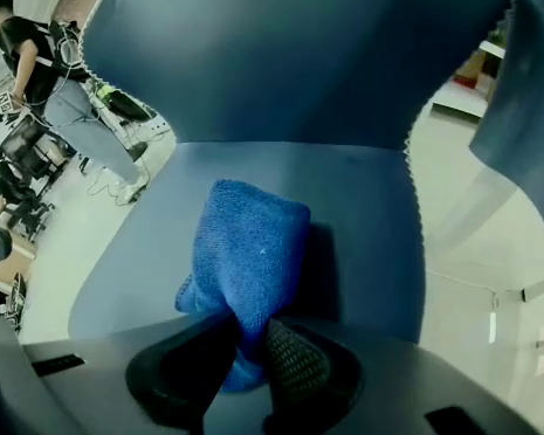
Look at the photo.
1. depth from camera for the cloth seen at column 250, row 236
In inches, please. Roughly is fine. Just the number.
4
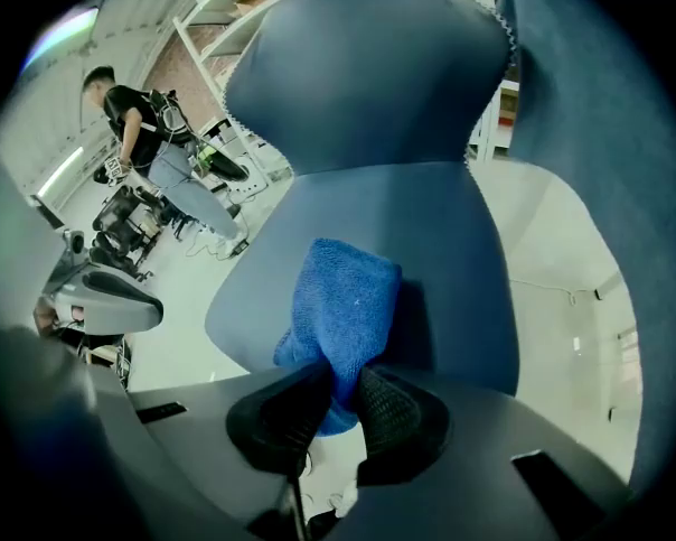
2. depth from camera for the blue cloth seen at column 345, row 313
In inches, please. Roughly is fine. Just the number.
4
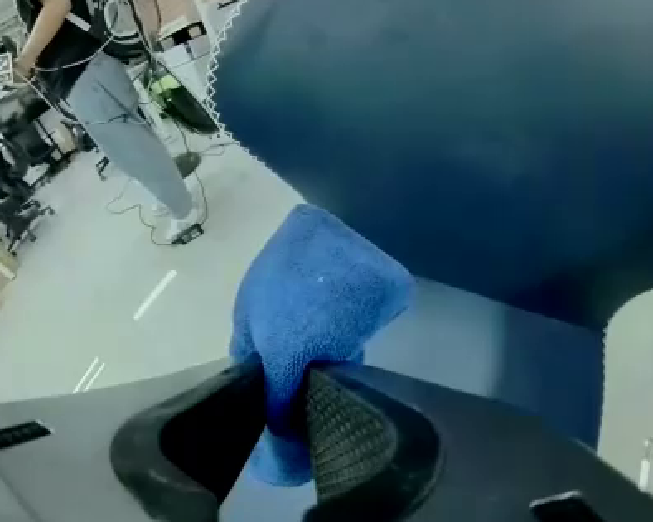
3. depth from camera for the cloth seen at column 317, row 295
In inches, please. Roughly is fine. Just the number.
4
